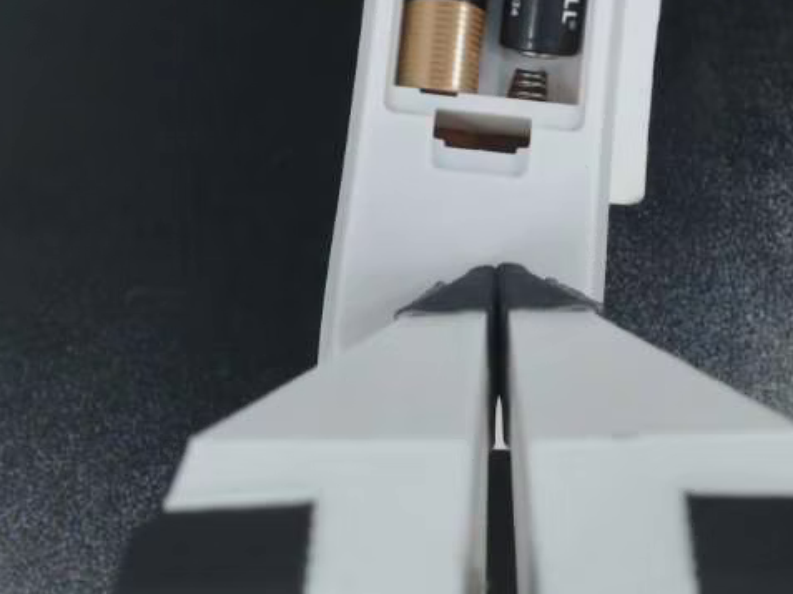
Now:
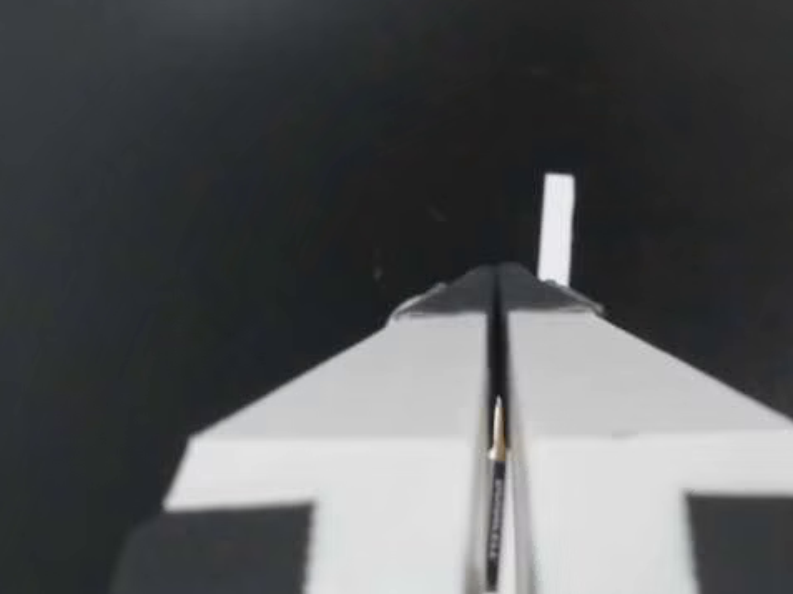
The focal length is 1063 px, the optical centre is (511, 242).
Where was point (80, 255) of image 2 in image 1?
out of view
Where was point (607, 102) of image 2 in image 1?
out of view
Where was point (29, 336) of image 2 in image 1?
out of view
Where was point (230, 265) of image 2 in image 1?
out of view
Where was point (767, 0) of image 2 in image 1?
out of view
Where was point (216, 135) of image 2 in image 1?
out of view
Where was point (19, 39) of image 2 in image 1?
out of view
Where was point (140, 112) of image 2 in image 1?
out of view
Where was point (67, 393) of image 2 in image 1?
out of view
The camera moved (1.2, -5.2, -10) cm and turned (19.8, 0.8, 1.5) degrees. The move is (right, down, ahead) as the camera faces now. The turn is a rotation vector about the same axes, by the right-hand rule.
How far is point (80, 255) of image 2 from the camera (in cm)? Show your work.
Match in image 1: out of view, so can't triangulate
Depth ≈ 33.4 cm
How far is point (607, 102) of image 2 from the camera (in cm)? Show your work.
Match in image 1: out of view, so can't triangulate
Depth ≈ 36.1 cm
